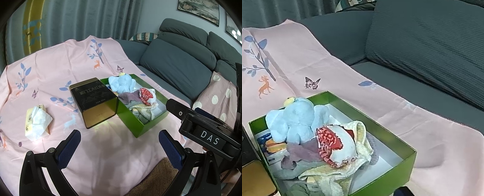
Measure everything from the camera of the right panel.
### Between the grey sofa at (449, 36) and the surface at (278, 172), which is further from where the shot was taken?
The grey sofa at (449, 36)

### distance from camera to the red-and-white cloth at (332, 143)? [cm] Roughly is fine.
27 cm

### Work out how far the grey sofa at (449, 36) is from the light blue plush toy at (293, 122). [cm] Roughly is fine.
57 cm

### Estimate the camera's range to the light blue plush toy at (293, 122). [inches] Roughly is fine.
14 in

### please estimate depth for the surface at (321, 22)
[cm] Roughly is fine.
84 cm

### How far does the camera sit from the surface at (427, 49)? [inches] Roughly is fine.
26 in

